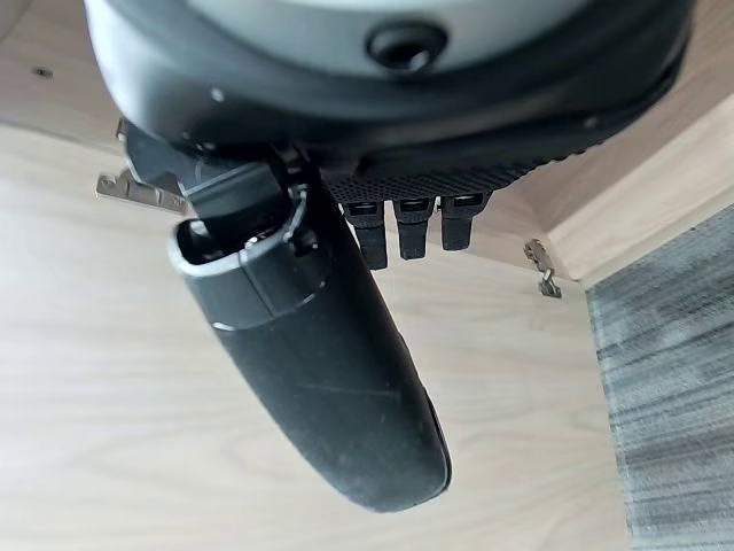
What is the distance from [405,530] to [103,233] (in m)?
0.347

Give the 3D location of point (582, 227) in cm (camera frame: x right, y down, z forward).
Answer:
(36.6, -9.7, 58.8)

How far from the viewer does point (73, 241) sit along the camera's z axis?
242mm

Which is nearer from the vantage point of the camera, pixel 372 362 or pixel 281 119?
pixel 281 119

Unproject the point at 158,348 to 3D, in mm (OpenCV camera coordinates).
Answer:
(-149, 46, 252)

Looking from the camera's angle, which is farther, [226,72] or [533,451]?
[533,451]

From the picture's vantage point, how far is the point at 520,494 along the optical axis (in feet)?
1.275

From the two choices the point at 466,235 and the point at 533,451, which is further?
the point at 533,451

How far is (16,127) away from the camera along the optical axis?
0.243m

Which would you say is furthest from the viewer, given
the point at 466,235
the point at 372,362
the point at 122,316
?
the point at 122,316

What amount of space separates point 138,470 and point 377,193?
0.255m

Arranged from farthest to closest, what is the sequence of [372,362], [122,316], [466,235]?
[122,316] > [466,235] > [372,362]

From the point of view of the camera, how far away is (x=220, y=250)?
6.0 centimetres

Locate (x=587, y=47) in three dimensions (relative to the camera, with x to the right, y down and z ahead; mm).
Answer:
(27, -29, 42)

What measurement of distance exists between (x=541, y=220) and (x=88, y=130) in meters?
0.609

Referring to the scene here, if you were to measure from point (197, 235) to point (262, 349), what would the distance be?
0.023 m

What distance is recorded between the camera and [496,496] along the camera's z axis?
37.1cm

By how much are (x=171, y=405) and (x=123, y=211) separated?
14.8cm

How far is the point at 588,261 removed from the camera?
1.901 ft

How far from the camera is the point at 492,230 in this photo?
50.2 cm

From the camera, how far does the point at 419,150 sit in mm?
57

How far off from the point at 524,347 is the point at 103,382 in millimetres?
445

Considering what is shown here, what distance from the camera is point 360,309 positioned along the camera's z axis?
6.7 cm
